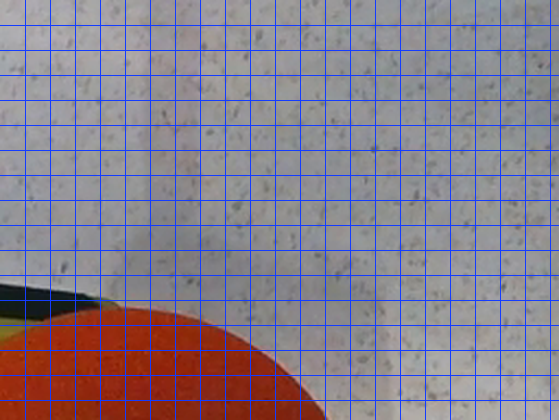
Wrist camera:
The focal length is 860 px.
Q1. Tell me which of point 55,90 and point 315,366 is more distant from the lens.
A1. point 55,90

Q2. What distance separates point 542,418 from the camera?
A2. approx. 33.3 centimetres

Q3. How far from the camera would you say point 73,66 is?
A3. approx. 42.5 centimetres

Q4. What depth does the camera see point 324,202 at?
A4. approx. 37.6 centimetres

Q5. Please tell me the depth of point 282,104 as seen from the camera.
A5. approx. 39.5 centimetres

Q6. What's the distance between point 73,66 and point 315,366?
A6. approx. 19.4 centimetres

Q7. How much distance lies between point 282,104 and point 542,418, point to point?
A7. approx. 16.7 centimetres

